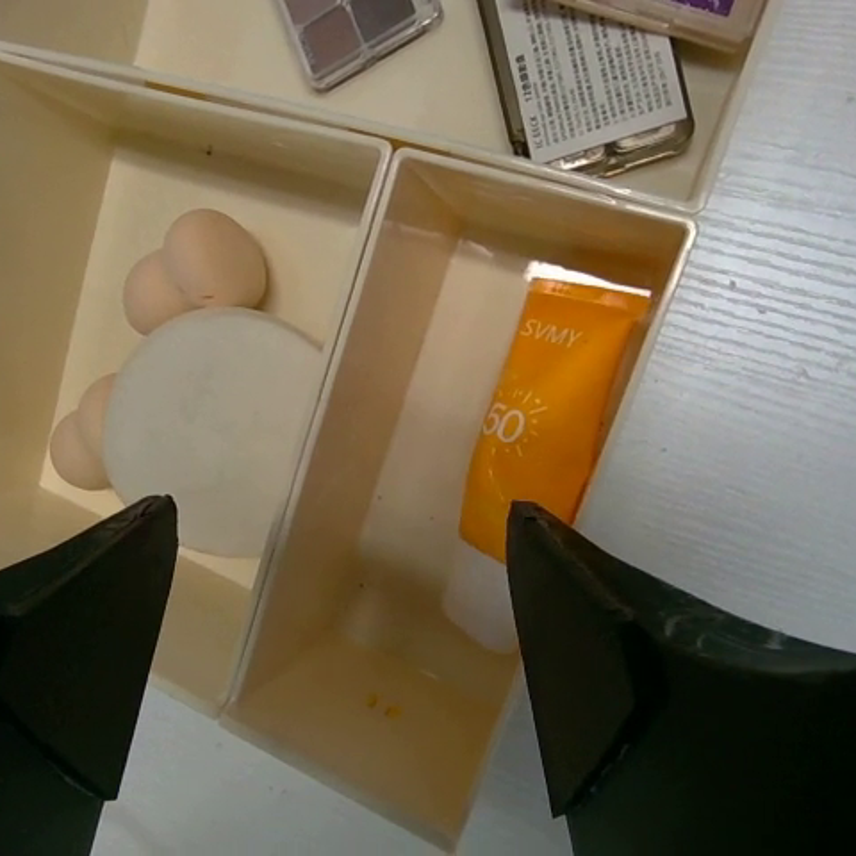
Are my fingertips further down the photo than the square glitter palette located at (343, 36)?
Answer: yes
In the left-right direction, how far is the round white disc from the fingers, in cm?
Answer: 4.7 cm left
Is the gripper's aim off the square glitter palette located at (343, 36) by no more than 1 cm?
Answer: no
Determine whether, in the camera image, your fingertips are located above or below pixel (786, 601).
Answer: above
